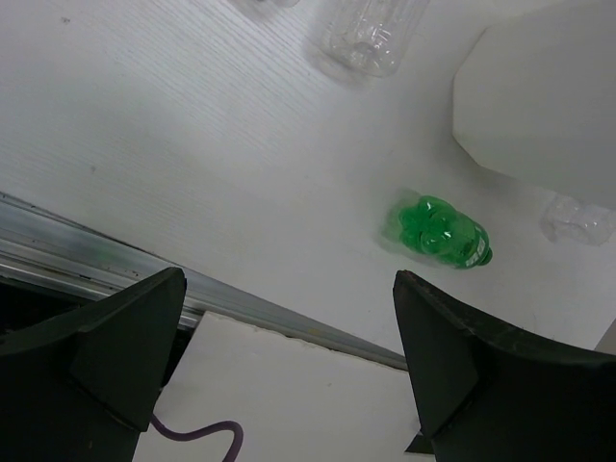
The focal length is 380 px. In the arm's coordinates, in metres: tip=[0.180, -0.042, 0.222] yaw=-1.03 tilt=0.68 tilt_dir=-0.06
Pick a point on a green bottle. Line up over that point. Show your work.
Green bottle: pixel (424, 223)
Going straight down, the gripper lands at: (195, 181)
Offset right in the picture ~ 0.215 m
Offset up in the picture ~ -0.051 m
Picture right, in the arm's axes = (cos(yaw), sin(yaw)) = (cos(-1.03), sin(-1.03)) = (0.515, -0.857)
Picture up, in the arm's axes = (-sin(yaw), cos(yaw)) = (0.857, 0.515)
Move = offset right * picture right + offset up * picture up = 0.215 * (0.515, -0.857) + (-0.051) * (0.857, 0.515) = (0.067, -0.211) m
Goal = tip + move = (0.180, -0.042) + (0.067, -0.211) = (0.247, -0.253) m
Distance to move = sqrt(0.067**2 + (-0.211)**2) = 0.221 m
Lined up before moving (within 0.02 m)? 0.221 >= 0.02, so no
